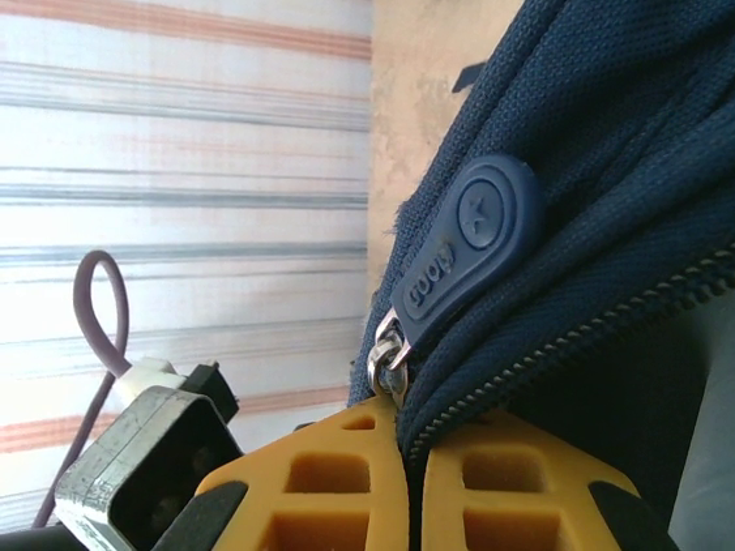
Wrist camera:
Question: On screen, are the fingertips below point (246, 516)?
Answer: No.

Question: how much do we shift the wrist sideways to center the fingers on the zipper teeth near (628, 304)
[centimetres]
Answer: Right 2.3 cm.

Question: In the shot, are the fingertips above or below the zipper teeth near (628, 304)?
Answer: Below.

